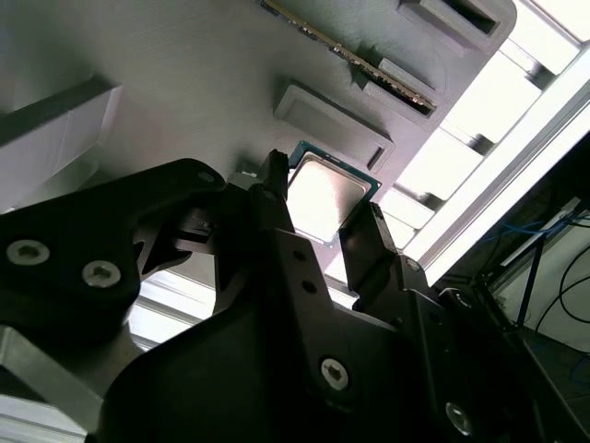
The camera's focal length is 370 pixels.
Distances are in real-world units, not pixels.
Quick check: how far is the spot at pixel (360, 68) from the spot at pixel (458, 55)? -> Roughly 4.7 centimeters.
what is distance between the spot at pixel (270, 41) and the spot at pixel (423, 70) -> Roughly 7.0 centimeters.
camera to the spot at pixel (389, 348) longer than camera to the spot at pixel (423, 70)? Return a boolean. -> False
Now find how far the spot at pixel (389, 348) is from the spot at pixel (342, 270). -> Roughly 15.4 centimeters.
